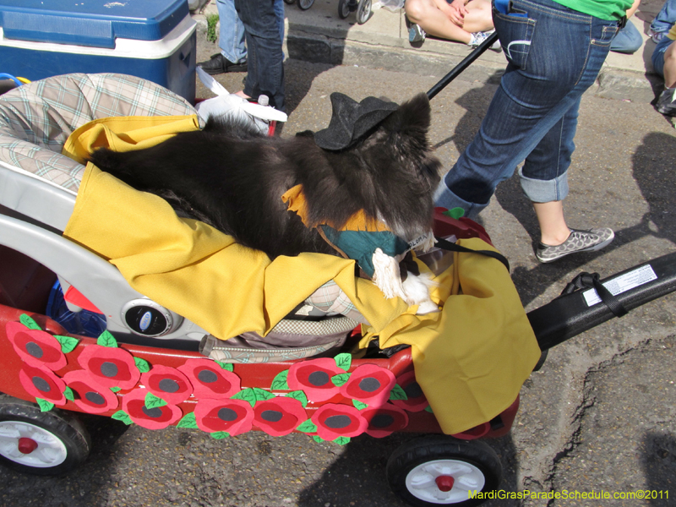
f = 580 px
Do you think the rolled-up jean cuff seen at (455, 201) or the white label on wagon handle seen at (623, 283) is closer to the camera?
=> white label on wagon handle
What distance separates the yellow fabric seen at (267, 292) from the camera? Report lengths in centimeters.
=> 101
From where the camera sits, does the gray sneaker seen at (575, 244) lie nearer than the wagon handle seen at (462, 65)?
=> No.
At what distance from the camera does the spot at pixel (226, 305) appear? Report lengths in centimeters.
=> 99
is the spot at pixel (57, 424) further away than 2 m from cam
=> No.
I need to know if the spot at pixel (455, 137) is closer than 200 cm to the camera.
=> No.
